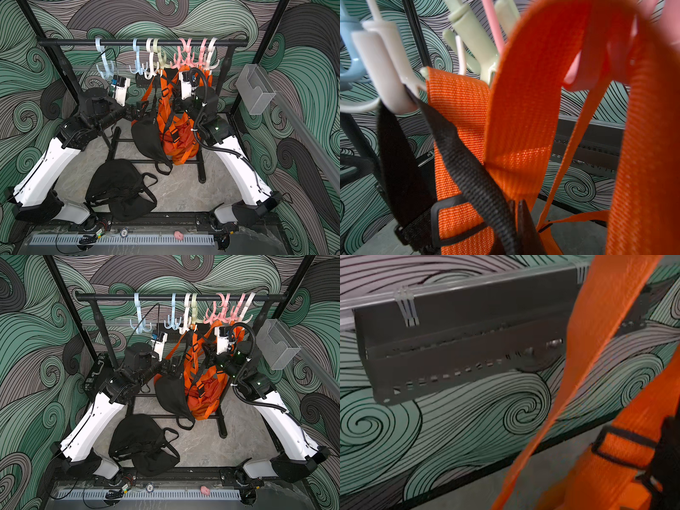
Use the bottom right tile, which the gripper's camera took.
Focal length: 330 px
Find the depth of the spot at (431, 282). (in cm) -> 50.4 cm.
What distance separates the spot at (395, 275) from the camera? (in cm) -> 48.9 cm.
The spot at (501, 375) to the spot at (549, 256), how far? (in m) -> 0.232 m.
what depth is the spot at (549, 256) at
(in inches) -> 21.6 in.
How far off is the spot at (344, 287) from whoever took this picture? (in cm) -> 47.7 cm.
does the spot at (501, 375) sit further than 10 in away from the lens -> Yep.
